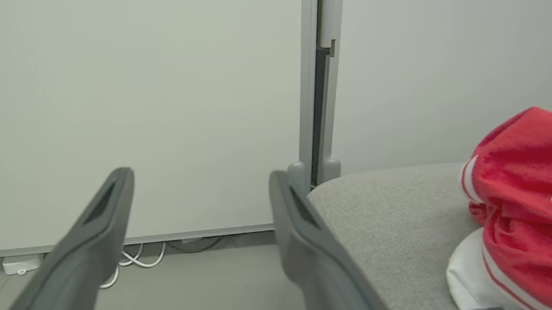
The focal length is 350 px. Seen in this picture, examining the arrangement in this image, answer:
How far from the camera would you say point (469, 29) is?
30.22 inches

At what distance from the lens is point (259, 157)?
790mm

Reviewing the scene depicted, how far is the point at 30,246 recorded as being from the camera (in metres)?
0.750

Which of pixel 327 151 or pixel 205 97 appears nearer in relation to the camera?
pixel 205 97

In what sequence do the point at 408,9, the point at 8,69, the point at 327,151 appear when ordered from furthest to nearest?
the point at 327,151 > the point at 408,9 > the point at 8,69

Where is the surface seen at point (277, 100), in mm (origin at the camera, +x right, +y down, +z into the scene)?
(1, -115, 745)

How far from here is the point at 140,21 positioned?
61.9 centimetres

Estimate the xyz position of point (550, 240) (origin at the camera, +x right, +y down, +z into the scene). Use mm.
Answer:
(179, 56, 256)

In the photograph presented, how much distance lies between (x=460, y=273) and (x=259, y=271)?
0.588m

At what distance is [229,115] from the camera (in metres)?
0.733

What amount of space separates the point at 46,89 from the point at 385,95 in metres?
0.707

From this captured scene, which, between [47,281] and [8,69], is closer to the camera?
[47,281]

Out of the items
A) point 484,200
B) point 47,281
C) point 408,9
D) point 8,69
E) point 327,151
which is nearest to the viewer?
point 47,281

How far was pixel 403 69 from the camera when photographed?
0.776 metres

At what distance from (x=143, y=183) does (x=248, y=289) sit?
34.1 cm

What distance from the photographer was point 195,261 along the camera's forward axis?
853mm

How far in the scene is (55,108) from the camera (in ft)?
2.102

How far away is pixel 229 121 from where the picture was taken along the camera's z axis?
2.423ft

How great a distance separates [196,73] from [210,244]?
46.3 centimetres

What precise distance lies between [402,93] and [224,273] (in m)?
0.566

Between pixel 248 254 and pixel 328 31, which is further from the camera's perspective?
pixel 248 254

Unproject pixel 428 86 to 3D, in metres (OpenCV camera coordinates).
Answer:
(0.317, -0.145, 0.804)

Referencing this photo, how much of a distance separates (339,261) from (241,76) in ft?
2.172
